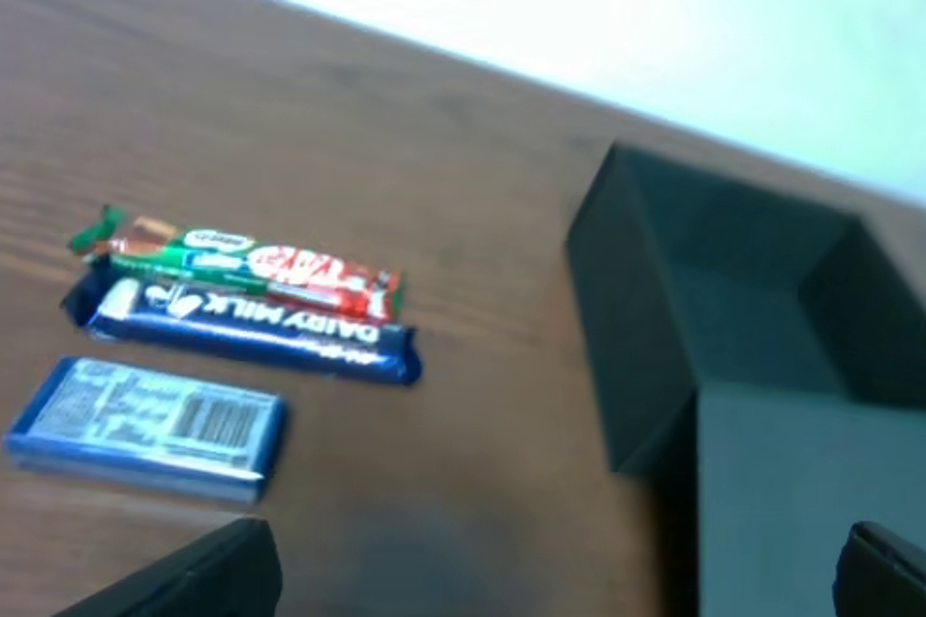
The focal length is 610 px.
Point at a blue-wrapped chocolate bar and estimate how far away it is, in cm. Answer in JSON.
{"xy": [185, 316], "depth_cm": 25.2}
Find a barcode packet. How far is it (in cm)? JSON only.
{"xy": [123, 424], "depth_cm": 20.8}
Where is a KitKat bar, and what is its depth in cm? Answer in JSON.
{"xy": [153, 247], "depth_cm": 26.7}
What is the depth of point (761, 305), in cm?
45.3
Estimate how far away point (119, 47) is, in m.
0.378
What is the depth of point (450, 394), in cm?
29.7
